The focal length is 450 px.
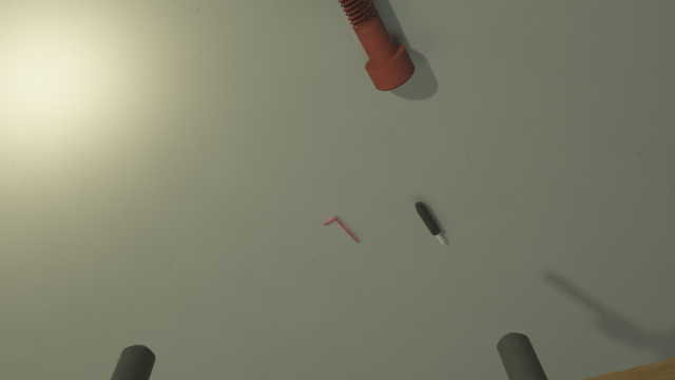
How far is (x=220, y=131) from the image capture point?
14.35 inches

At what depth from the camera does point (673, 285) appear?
47.9 cm

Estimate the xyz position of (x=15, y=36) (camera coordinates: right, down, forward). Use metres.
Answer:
(-0.227, -0.108, 0.319)

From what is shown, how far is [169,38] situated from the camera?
0.321 meters

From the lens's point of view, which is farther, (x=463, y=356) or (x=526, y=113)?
(x=463, y=356)

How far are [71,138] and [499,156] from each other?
13.90 inches

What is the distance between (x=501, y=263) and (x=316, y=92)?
0.258 meters

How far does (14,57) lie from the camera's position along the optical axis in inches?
12.88

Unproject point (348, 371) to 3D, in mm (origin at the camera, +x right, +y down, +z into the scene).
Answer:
(14, 223, 557)

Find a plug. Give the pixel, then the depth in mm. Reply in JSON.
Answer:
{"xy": [429, 221], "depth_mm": 410}

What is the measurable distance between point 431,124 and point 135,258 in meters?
0.309

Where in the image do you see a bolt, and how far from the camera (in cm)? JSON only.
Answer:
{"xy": [379, 46], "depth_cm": 30.2}

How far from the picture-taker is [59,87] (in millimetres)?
341

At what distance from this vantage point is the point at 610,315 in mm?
505

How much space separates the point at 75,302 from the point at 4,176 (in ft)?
0.522

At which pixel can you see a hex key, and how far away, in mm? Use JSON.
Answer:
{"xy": [343, 226], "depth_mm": 420}

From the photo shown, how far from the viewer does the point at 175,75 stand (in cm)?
33.7

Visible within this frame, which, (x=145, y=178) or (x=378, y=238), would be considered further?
(x=378, y=238)

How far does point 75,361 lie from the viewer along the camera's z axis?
0.536 meters

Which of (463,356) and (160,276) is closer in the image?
(160,276)
